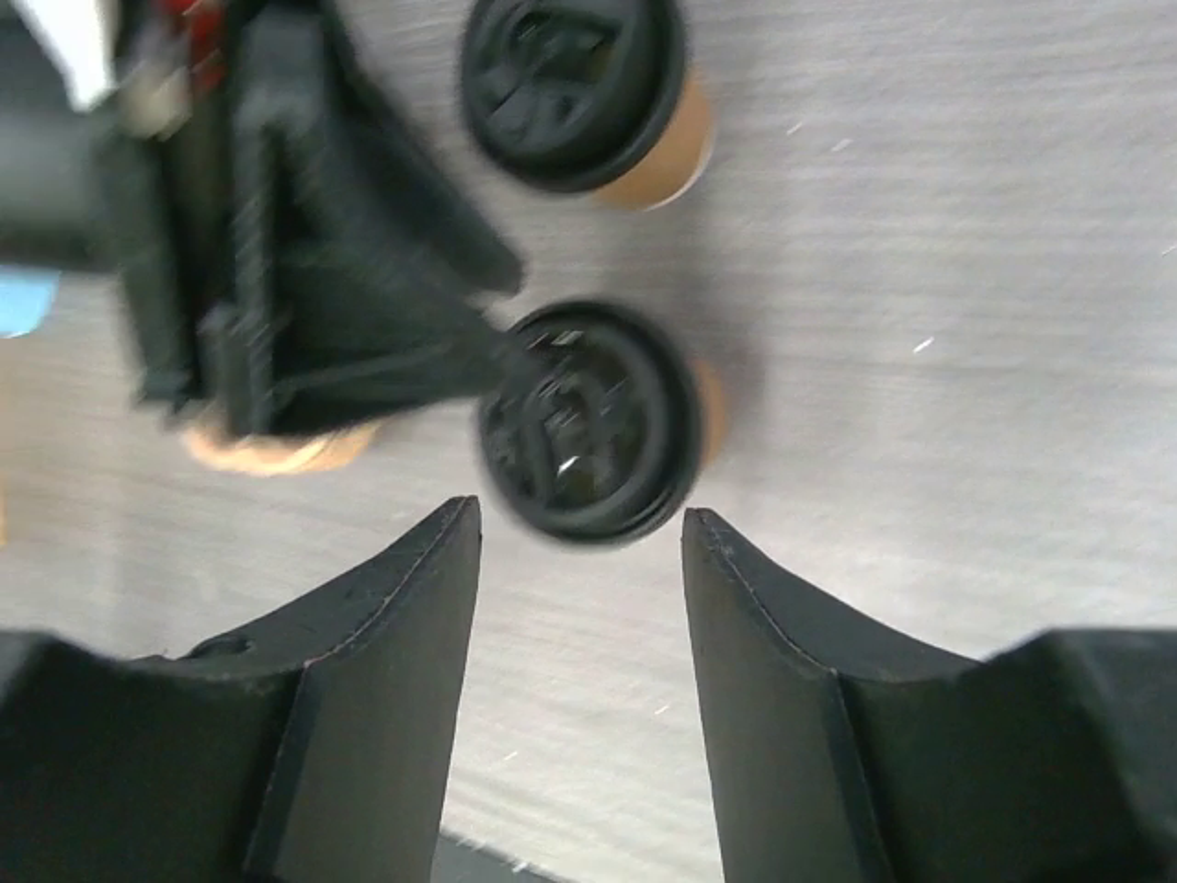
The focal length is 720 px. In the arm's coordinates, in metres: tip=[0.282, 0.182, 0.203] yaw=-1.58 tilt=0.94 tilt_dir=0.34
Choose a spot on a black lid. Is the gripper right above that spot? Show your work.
Black lid: pixel (561, 74)
Spot straight below the gripper: (769, 477)
Offset right in the picture ≈ -0.048 m
Offset up in the picture ≈ 0.141 m
Picture right, in the arm's axes = (cos(yaw), sin(yaw)) = (cos(-1.58), sin(-1.58)) = (-0.009, -1.000)
Picture up, in the arm's axes = (-sin(yaw), cos(yaw)) = (1.000, -0.009)
Move = offset right × picture right + offset up × picture up = -0.048 × (-0.009, -1.000) + 0.141 × (1.000, -0.009) = (0.141, 0.047) m
Goal = tip + move = (0.282, 0.182) + (0.141, 0.047) = (0.423, 0.229) m
Distance to move = √(0.141² + 0.047²) = 0.149 m
Lined up (within 0.02 m)? 0.149 ≥ 0.02, so no
